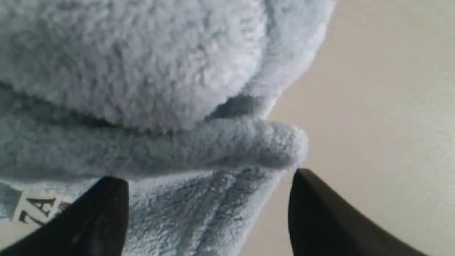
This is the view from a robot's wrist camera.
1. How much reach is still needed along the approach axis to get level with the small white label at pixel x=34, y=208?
20 mm
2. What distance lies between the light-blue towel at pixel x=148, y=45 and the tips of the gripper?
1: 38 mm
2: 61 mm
2
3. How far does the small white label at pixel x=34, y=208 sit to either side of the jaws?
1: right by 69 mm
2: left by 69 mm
2
